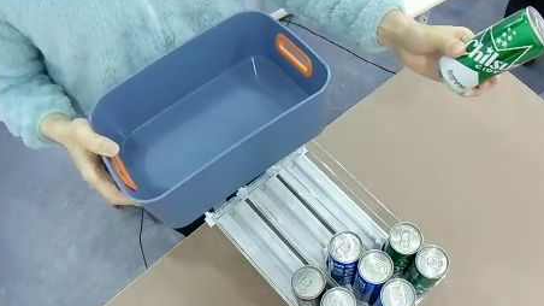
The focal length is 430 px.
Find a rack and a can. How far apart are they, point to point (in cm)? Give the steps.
Rack: at (282, 221), depth ≈ 79.5 cm
Can: at (346, 247), depth ≈ 63.0 cm
Gap in the image plane ≈ 11.2 cm
Depth gap = 79.5 − 63.0 = 16.5 cm
Distance = √(gap in the image plane² + depth gap²) = √(11.2² + 16.5²) = 19.9 cm
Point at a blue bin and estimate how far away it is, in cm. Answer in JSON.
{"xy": [230, 103], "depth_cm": 64.8}
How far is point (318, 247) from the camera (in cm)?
77.4
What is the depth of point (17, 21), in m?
0.456
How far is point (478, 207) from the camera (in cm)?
81.0
